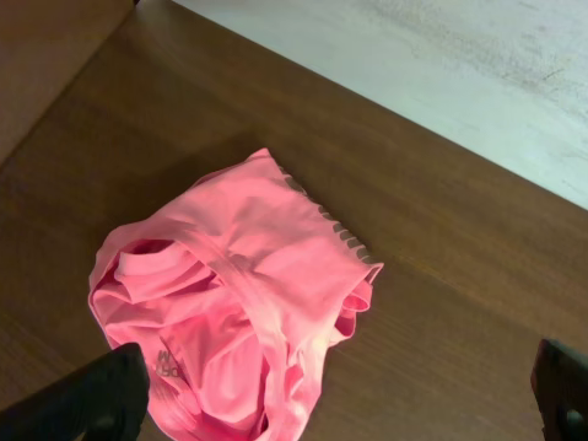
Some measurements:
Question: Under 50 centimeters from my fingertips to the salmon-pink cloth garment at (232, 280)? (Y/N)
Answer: Y

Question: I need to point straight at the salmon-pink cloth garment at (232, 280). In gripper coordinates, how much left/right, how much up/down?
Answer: left 8.8 centimeters, down 10.9 centimeters

